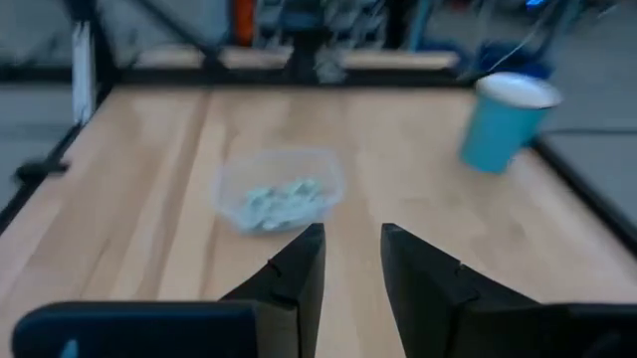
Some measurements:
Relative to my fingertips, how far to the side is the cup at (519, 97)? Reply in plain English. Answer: The left/right displacement of the cup relative to the tool tip is 238 mm to the right.
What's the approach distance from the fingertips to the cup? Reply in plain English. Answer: Only counting the approach direction, the cup is forward of the fingertip plane by 316 mm.
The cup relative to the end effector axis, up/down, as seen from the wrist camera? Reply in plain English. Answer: In the wrist view, the vertical jog that puts the tool tip in line with the cup is 12 mm up.
